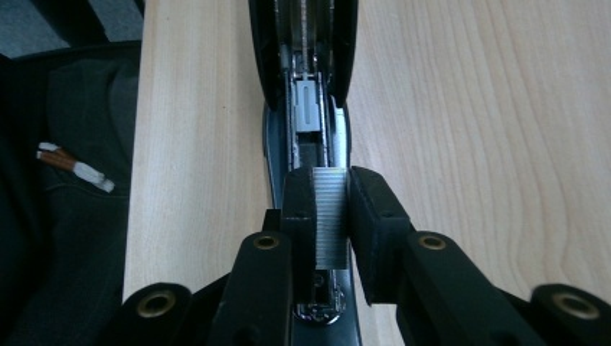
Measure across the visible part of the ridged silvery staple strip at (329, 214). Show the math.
Physical size ≈ 3.4 cm
Endpoints: (329, 167), (331, 268)
Apparent size = √((331 - 329)² + (268 - 167)²) = 101 px
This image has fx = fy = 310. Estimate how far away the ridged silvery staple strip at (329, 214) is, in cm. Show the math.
Depth = focal length × physical size / apparent size = 310 × 3.4 / 101 = 10.4 cm
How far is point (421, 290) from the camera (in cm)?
6.1
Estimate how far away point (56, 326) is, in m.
0.227
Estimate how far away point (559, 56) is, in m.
0.214
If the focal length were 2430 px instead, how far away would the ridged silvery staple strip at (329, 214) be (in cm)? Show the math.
Depth = focal length × physical size / apparent size = 2430 × 3.4 / 101 = 81.8 cm
